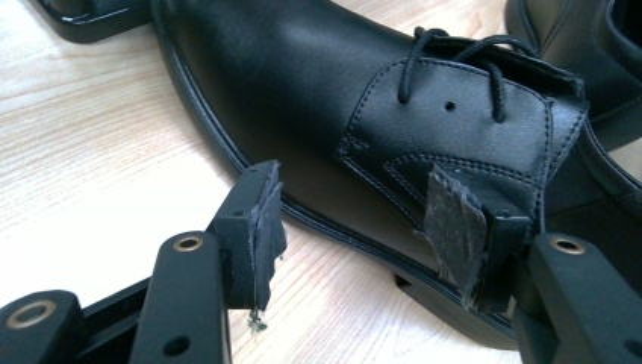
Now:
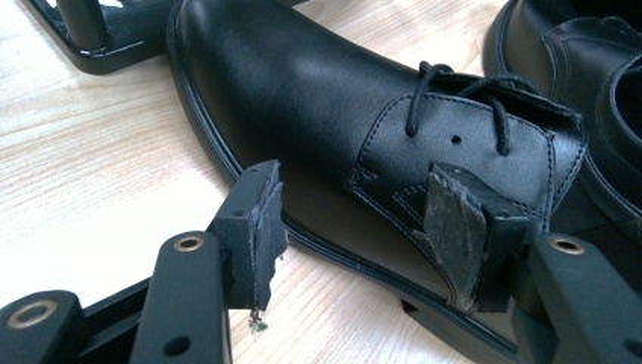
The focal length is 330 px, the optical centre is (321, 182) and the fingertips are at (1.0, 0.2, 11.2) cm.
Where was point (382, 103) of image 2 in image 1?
[374, 70]
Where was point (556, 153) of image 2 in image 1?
[554, 120]
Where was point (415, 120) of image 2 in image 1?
[408, 86]
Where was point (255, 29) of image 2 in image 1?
out of view
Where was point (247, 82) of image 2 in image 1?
[234, 49]
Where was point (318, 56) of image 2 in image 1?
[309, 21]
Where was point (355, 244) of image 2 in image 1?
[347, 217]
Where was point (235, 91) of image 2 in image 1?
[222, 59]
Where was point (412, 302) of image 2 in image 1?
[405, 277]
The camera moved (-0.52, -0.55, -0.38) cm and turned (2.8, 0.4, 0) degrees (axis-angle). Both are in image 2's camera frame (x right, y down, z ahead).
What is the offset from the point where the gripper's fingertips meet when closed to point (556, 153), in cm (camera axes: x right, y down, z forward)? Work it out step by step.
Match in image 1: (554, 120)
Lens distortion: small, but the shift is too small to rely on once the turn is undone
Depth by eye ~ 11.4 cm
Right of the camera = (x - centre x) * depth / focal length = (556 - 321) * 11.4 / 330 = 8.1 cm
Down from the camera = (y - centre y) * depth / focal length = (153 - 182) * 11.4 / 330 = -1.0 cm
From the fingertips = (right, down, depth) - fingertips = (8.1, -1.0, 11.4) - (1.0, 0.2, 11.2) = (7.1, -1.2, 0.2) cm
Is that point where the fingertips would close? no
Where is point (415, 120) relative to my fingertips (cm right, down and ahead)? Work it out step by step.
Match in image 1: (408, 86)
Lens distortion: small
Corrected for the turn = (408, 86) rotated by (-2.8, -0.4, 0) degrees = (404, 103)
Parallax in y = 103 - 120 = -17 px
Pixels from centre = 103 - 182 = -79 px
Depth = (focal length * move down - pixels from centre * move ahead) / parallax = (330 * (-0.55) - (-79) * (-0.38)) / (-17) = (-181.5 - 30.02) / (-17) = -211.52 / (-17) = 12.4 cm
Right of the camera = (x - centre x) * depth / focal length = (415 - 321) * 12.4 / 330 = 3.5 cm
Down from the camera = (y - centre y) * depth / focal length = (120 - 182) * 12.4 / 330 = -2.3 cm
From the fingertips = (right, down, depth) - fingertips = (3.5, -2.3, 12.4) - (1.0, 0.2, 11.2) = (2.5, -2.5, 1.2) cm
Is that point where the fingertips would close? no
